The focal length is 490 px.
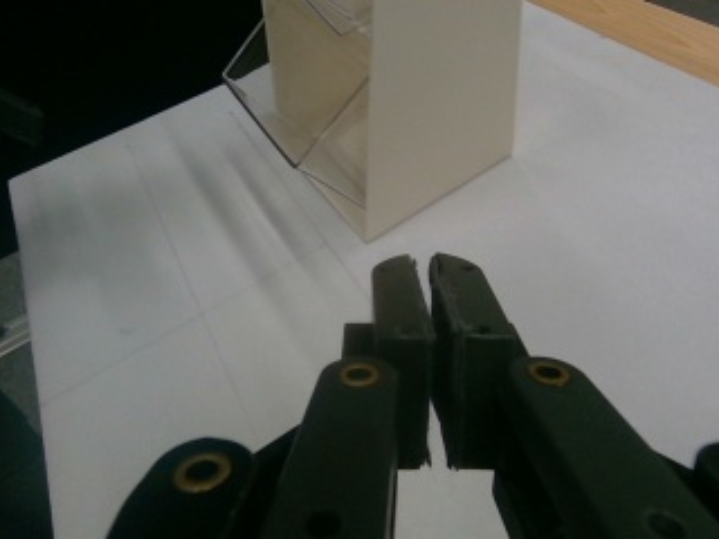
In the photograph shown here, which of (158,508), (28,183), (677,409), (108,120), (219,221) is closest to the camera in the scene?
(158,508)

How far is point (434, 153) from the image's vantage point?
0.30 m

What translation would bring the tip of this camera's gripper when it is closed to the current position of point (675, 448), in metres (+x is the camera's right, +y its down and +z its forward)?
(0.128, 0.074, 0.100)

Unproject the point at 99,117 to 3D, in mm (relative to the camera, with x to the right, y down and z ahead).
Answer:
(-570, -335, 1093)

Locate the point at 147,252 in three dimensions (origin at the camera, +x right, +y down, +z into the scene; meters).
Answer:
(-0.152, -0.012, 0.356)

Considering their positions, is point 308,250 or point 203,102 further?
point 203,102

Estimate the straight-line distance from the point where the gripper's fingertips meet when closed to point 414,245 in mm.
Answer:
202

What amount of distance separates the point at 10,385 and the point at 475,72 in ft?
4.11

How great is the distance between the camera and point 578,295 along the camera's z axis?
26.7cm

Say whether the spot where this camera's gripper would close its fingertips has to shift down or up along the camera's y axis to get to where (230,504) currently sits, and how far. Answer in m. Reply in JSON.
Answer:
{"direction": "down", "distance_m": 0.018}

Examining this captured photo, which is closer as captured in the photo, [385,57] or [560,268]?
[385,57]

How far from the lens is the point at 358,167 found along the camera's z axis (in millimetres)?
306

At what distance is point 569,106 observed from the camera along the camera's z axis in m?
0.36

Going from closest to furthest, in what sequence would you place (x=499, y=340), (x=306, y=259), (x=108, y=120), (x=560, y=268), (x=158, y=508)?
(x=158, y=508) < (x=499, y=340) < (x=560, y=268) < (x=306, y=259) < (x=108, y=120)

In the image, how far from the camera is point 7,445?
0.45 meters

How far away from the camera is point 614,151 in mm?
325

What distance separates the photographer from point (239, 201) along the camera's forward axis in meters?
0.37

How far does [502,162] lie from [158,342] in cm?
25.7

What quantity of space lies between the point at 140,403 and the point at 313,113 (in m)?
0.21

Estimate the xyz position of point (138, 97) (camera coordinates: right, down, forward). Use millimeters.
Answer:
(-493, -384, 1106)

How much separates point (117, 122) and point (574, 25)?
101.9 centimetres

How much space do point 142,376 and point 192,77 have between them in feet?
3.33

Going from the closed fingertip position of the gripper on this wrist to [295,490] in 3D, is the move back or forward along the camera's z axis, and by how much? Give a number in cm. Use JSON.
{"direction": "back", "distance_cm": 6.2}

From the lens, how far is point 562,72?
0.39 metres

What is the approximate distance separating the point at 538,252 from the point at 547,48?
0.22 meters

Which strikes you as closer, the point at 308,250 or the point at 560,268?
the point at 560,268

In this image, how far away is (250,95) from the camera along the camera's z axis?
0.35m
